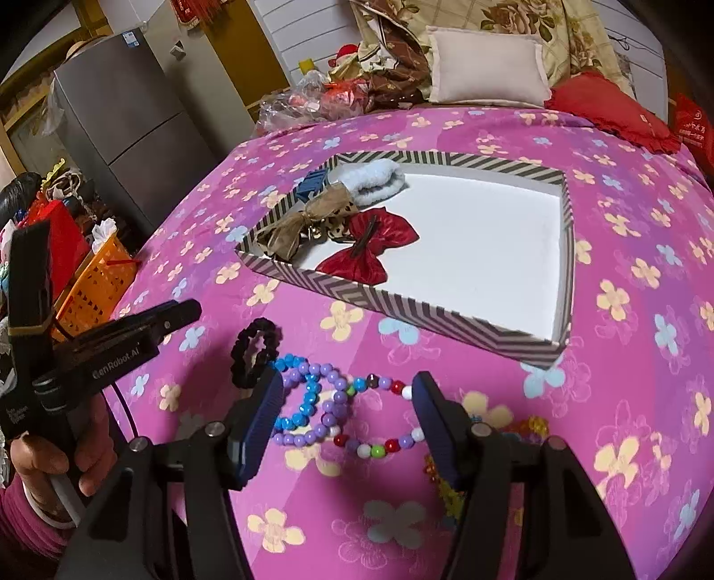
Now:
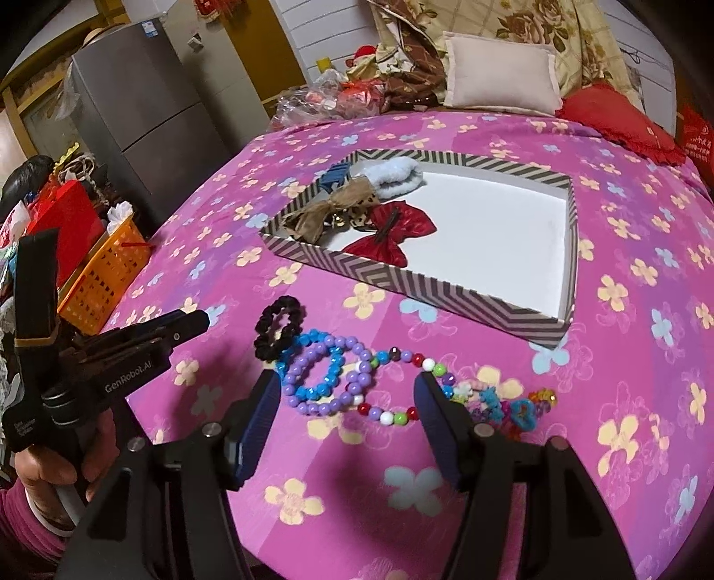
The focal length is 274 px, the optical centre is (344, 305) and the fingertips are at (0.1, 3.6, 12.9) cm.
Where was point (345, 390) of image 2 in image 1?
[320, 421]
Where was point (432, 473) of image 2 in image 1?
[412, 507]
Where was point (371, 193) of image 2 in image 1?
[349, 201]
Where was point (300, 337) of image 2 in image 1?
[275, 363]
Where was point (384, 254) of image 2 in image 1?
[362, 268]
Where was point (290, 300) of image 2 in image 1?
[265, 323]
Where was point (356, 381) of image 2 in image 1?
[331, 412]
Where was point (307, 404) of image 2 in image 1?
[283, 435]
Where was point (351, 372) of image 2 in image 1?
[327, 401]
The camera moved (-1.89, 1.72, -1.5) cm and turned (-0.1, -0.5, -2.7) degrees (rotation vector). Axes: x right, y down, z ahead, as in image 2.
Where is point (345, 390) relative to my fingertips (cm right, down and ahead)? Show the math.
In image 1: (320, 421)
Lens distortion: too large to triangulate
Depth ≈ 19.1 cm
Right of the camera ≈ 0.1 cm
Down from the camera ≈ 6.1 cm
From the fingertips = (right, down, depth) - fingertips = (0.1, 6.1, 19.1) - (0.1, 3.6, 12.9) = (0.0, 2.5, 6.2) cm
Between the fingers? no
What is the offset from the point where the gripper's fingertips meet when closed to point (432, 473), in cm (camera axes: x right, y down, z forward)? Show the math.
In image 1: (412, 507)
Lens distortion: too large to triangulate
Depth ≈ 14.3 cm
Right of the camera ≈ 5.6 cm
Down from the camera ≈ 10.6 cm
From the fingertips = (right, down, depth) - fingertips = (5.6, 10.6, 14.3) - (0.1, 3.6, 12.9) = (5.5, 7.0, 1.4) cm
Between the fingers? no
